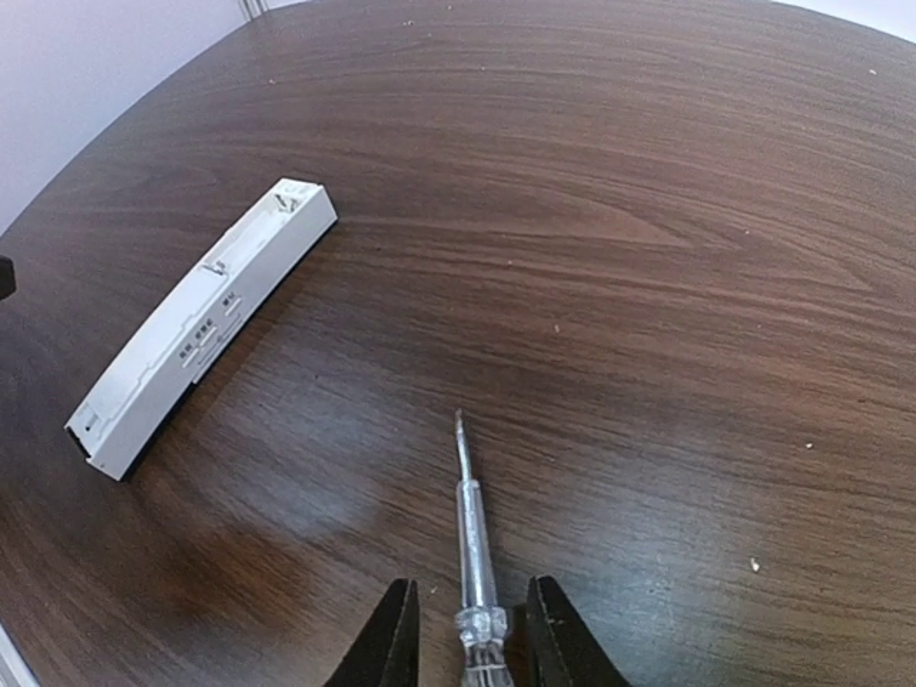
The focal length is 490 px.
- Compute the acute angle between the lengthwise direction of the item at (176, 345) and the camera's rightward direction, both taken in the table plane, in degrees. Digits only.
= 59
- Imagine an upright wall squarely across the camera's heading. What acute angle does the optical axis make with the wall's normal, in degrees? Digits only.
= 54
